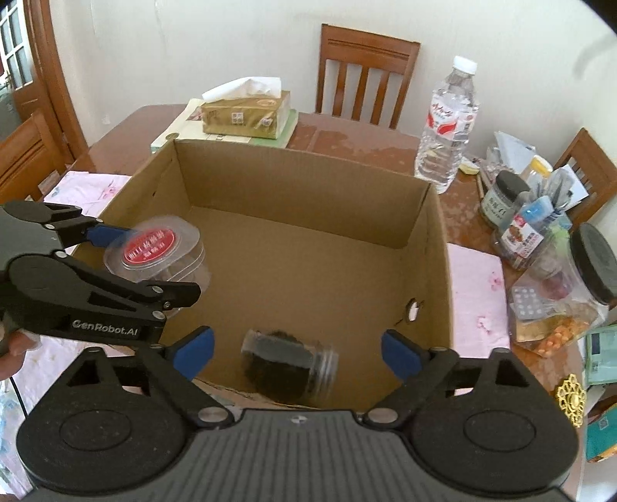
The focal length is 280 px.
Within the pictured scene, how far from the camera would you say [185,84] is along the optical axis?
1198mm

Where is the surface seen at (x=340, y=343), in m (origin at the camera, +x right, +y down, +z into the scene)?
(0.041, 0.077, 0.270)

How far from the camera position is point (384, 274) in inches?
12.54

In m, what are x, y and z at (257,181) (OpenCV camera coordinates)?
(-0.045, -0.092, 0.309)

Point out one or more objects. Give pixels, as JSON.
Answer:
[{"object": "glass jar", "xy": [289, 363]}]

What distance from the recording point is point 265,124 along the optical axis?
416mm

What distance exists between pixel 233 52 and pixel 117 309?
53.61 inches

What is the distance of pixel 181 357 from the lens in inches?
3.89

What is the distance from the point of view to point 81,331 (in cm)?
10.0

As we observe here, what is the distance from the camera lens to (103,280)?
0.414 ft

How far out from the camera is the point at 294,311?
0.944 ft

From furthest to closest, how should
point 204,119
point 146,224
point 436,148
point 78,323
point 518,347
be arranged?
point 204,119, point 436,148, point 518,347, point 146,224, point 78,323

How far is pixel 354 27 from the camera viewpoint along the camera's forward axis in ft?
2.744

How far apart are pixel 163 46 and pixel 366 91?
3.420 ft

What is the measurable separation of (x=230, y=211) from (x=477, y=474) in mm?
363

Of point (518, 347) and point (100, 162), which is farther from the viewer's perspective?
point (100, 162)

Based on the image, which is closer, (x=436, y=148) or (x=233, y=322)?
(x=233, y=322)

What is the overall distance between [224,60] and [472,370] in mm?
1457
